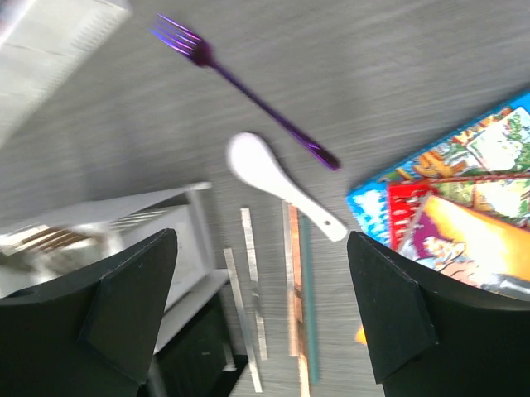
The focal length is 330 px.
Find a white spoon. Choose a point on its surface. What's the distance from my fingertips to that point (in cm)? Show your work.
Where the fingertips would meet: at (260, 237), depth ≈ 14.9 cm
White spoon: at (252, 163), depth ≈ 29.4 cm
Forward = object depth − fingertip depth = 29.4 − 14.9 = 14.5 cm
Right of the fingertips ≈ -0.9 cm
Down from the fingertips ≈ -5.0 cm
Straight-line distance = √(forward² + right² + down²) = √(14.5² + (-0.9)² + (-5.0)²) = 15.4 cm
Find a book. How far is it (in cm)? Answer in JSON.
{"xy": [492, 144], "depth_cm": 22.1}
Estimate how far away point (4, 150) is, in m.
0.444
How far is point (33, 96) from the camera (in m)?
0.376
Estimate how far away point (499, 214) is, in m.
0.213
